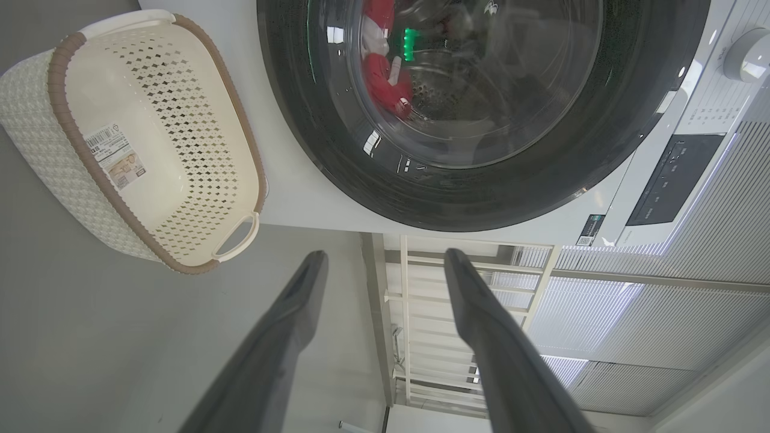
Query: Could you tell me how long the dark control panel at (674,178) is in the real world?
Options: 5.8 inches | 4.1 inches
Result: 5.8 inches
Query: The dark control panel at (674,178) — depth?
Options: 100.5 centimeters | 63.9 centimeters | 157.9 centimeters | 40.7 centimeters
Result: 40.7 centimeters
